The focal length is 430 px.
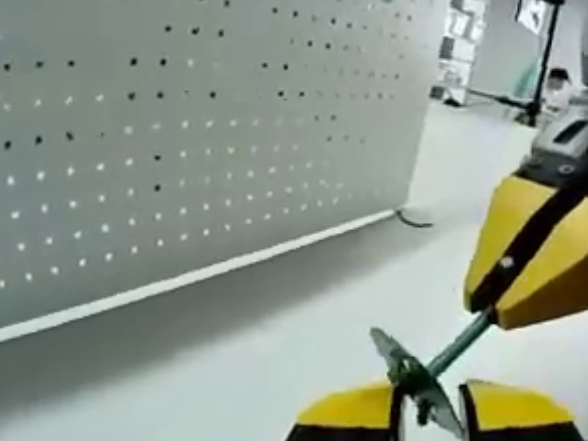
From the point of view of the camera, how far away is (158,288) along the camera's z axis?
39.6 centimetres

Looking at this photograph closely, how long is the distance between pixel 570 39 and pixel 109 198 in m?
5.751

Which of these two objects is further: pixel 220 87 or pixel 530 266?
pixel 220 87

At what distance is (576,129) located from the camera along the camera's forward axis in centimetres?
13.7

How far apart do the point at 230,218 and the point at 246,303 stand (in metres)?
0.083

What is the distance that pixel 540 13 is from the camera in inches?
73.19

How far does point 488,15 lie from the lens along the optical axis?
177.01 inches

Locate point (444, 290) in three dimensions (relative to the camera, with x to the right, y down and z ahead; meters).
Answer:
(0.158, 0.078, 0.436)

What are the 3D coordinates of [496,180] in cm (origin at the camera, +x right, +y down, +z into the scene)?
(43.9, -8.6, 85.4)

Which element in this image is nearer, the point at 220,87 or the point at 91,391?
the point at 91,391

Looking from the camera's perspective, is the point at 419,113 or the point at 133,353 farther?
the point at 419,113

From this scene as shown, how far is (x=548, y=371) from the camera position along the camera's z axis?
31.4 centimetres

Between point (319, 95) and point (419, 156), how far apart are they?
589mm

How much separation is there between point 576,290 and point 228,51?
0.324 metres

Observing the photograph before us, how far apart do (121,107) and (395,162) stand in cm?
38.4

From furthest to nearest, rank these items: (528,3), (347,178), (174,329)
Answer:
1. (528,3)
2. (347,178)
3. (174,329)

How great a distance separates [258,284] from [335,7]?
286mm

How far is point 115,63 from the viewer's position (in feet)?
0.932

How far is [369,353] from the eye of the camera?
1.126 feet

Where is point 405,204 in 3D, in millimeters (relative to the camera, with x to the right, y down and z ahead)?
(176, -25, 657)

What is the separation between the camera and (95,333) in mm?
327

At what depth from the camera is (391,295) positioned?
427 mm

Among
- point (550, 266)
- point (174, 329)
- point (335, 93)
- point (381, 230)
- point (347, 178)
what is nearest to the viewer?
point (550, 266)
